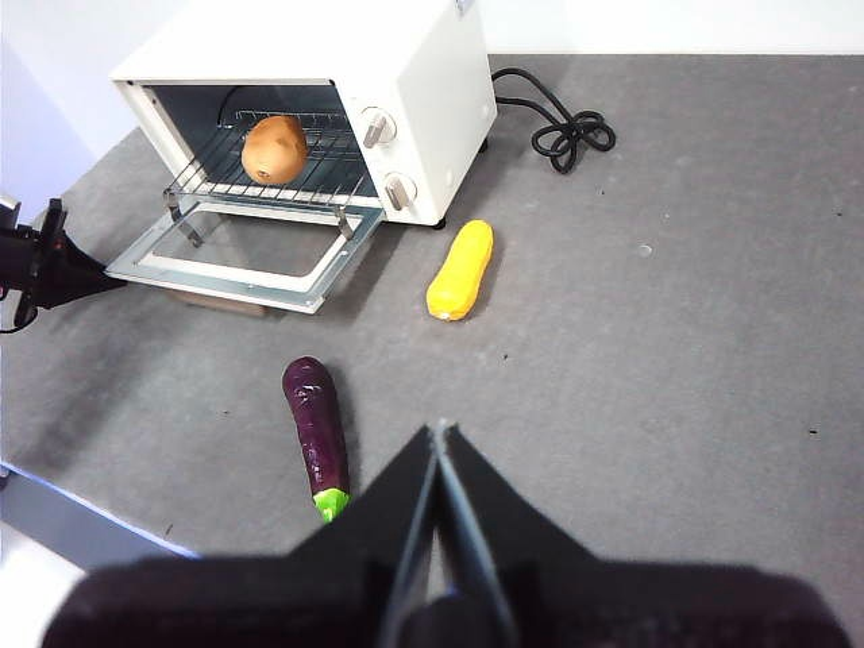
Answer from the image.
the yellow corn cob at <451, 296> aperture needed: 40 mm
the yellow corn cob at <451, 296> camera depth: 581 mm
